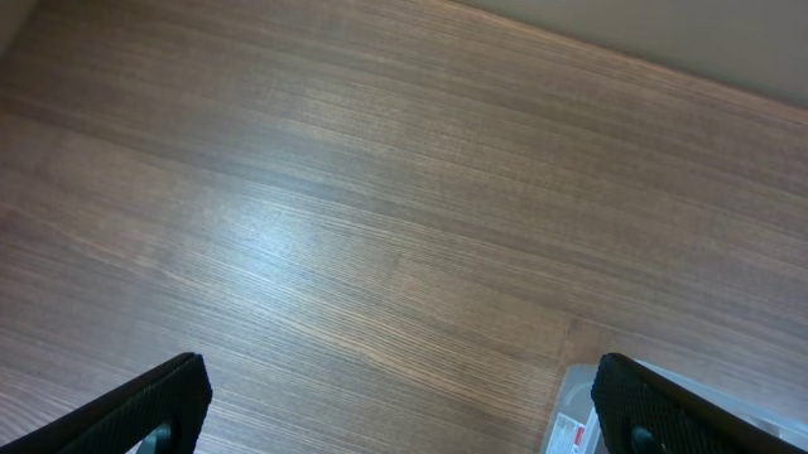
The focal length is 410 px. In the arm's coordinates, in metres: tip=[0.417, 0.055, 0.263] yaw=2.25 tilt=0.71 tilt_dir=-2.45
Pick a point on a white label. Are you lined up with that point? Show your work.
White label: at (568, 429)
Going straight down, the gripper lands at: (405, 343)
Offset right in the picture ≈ 0.138 m
Offset up in the picture ≈ -0.069 m
Picture right, in the arm's axes = (cos(yaw), sin(yaw)) = (cos(2.25), sin(2.25)) = (-0.628, 0.778)
Picture up, in the arm's axes = (-sin(yaw), cos(yaw)) = (-0.778, -0.628)
Move = offset right × picture right + offset up × picture up = 0.138 × (-0.628, 0.778) + (-0.069) × (-0.778, -0.628) = (-0.033, 0.151) m
Goal = tip + move = (0.417, 0.055) + (-0.033, 0.151) = (0.384, 0.206) m
Length of the move = √((-0.033)² + 0.151²) = 0.155 m
Lined up (within 0.02 m)? 0.155 ≥ 0.02, so no
